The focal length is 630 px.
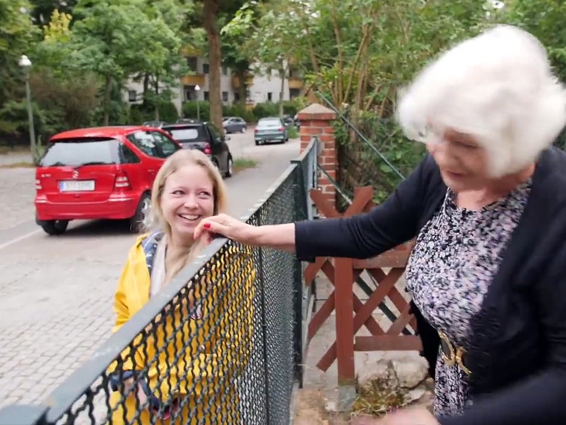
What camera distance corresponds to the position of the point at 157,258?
2177 millimetres

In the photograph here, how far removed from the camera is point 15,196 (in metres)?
15.4

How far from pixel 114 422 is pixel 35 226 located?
35.9 feet

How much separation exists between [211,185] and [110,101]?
114 feet

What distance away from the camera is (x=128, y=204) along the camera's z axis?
9.95 m

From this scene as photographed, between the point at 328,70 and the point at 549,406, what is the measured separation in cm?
829

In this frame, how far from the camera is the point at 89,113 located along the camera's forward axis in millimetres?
30544

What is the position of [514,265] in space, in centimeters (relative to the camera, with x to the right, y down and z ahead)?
(51, 12, 137)

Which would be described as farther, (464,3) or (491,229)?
(464,3)

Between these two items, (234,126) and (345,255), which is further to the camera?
(234,126)

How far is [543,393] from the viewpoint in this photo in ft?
4.21

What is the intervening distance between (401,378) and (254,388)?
2195mm

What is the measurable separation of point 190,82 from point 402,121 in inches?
2632

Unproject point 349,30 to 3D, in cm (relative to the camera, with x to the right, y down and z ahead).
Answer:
(96, -262, 909)

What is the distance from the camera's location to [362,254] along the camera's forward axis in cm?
209

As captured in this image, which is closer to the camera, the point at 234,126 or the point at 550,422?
the point at 550,422

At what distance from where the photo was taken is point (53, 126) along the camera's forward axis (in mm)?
28970

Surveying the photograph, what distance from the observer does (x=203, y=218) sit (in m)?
2.25

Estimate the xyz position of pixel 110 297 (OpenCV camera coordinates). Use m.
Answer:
(-1.86, 0.92, 6.90)

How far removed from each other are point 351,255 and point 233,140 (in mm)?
39536

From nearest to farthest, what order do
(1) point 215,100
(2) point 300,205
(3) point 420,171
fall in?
(3) point 420,171, (2) point 300,205, (1) point 215,100

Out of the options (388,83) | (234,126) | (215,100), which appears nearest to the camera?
(388,83)

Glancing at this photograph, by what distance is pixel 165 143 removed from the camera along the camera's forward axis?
466 inches
